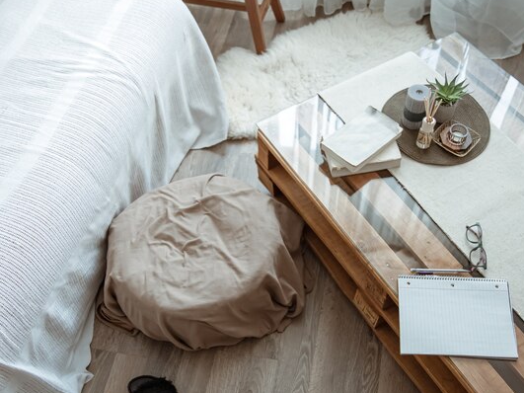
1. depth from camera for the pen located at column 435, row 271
2.117m.
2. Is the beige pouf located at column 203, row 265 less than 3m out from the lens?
Yes.
